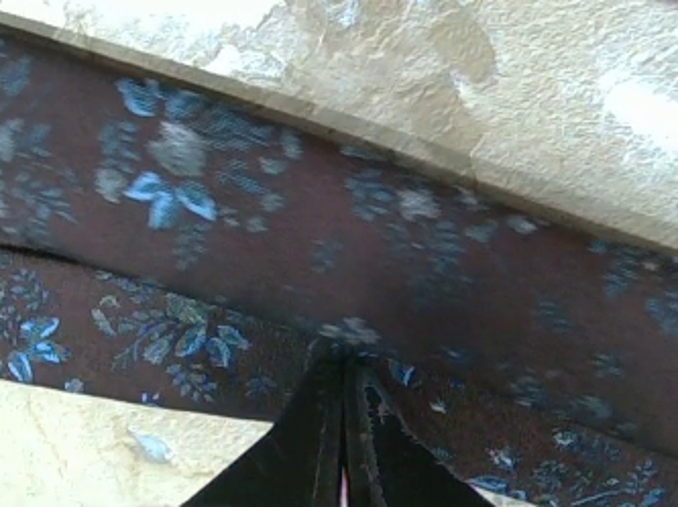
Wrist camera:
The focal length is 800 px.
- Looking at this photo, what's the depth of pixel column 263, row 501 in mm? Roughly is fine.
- about 83 mm
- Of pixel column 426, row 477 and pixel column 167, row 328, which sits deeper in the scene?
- pixel column 167, row 328
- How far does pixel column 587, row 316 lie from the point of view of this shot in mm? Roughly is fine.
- about 134 mm
